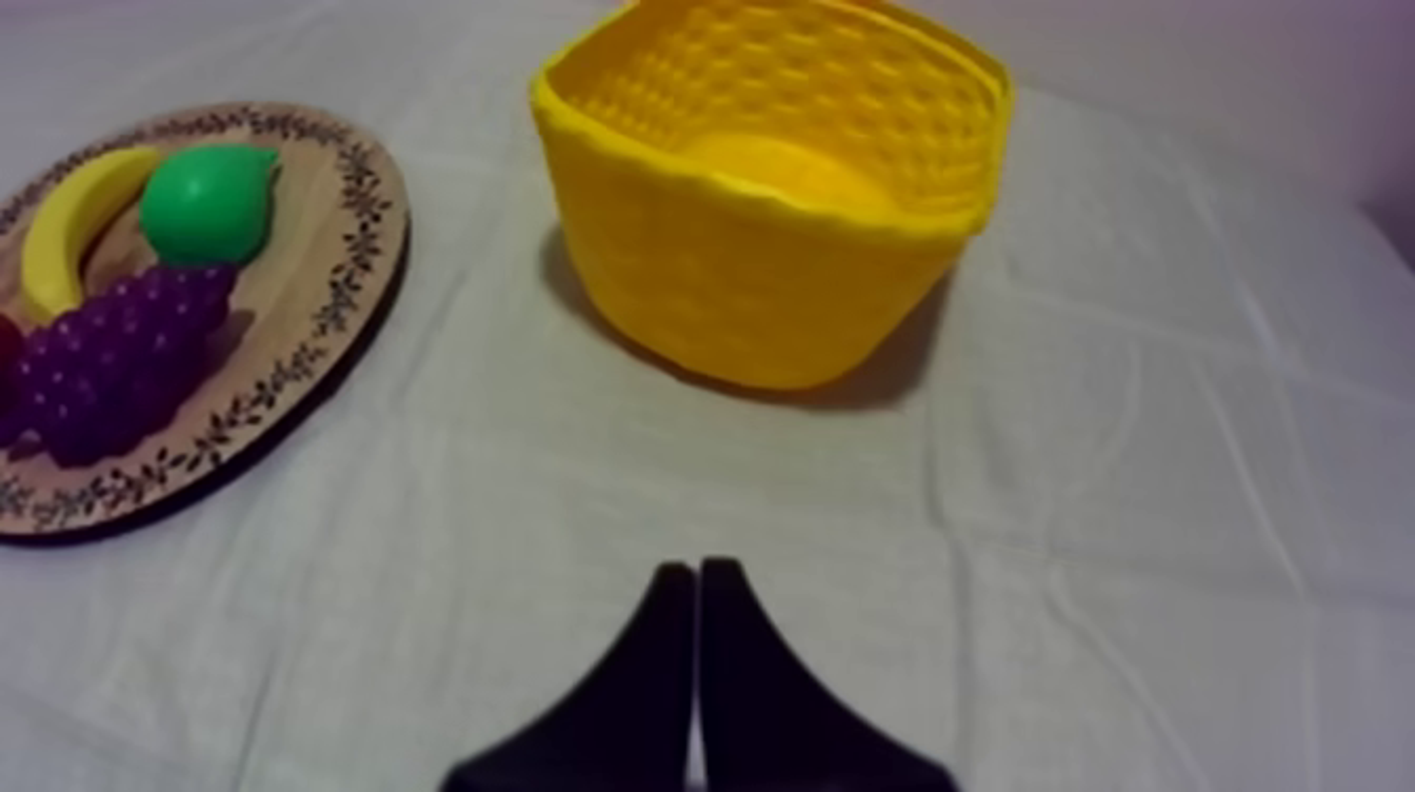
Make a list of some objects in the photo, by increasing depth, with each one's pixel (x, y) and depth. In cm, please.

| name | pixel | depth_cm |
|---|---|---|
| purple grape bunch | [112, 371] | 24.8 |
| yellow basket | [752, 192] | 25.4 |
| green toy fruit | [203, 203] | 31.2 |
| yellow banana | [91, 196] | 32.6 |
| round wooden plate | [331, 262] | 34.1 |

